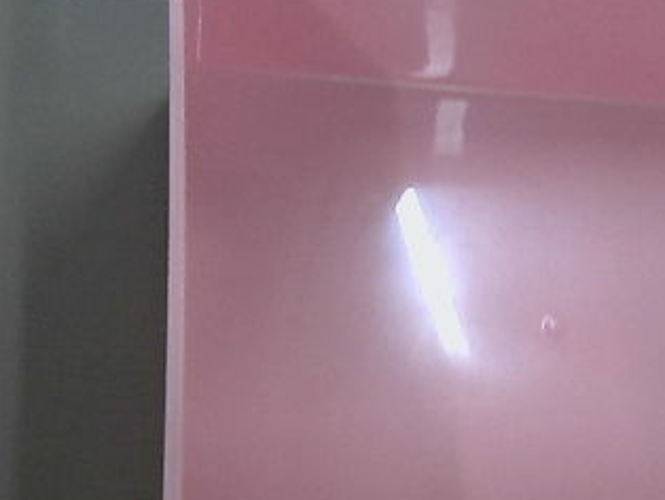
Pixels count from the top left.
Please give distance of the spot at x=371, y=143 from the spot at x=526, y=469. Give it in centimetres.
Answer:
About 14.8 centimetres, straight-line.
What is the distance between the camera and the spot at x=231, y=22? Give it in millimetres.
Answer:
The camera is 388 millimetres from the spot at x=231, y=22.
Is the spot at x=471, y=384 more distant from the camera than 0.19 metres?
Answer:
Yes
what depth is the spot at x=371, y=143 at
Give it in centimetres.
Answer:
About 41.8 centimetres.
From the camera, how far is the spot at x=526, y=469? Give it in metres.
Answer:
Close to 0.374 metres.
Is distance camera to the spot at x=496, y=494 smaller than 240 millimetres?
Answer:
No
